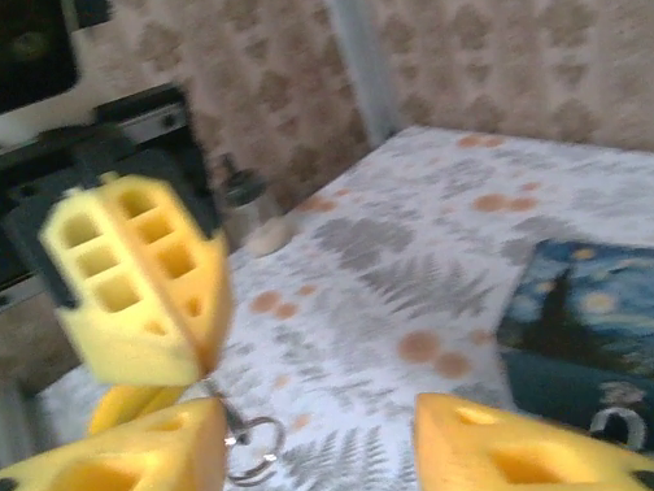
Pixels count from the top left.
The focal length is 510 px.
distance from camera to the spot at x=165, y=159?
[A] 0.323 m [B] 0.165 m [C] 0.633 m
B
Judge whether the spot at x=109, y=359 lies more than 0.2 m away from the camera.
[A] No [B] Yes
A
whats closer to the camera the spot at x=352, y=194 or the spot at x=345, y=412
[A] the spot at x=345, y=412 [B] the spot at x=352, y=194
A
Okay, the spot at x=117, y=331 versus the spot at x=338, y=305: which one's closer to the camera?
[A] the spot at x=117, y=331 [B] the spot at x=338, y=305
A
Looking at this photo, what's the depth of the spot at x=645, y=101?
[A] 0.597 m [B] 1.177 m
A
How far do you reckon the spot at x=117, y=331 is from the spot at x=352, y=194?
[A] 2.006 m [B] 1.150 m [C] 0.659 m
C
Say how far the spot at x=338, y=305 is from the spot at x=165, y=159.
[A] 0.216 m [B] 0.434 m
B
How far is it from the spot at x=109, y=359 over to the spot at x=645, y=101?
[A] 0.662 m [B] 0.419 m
A
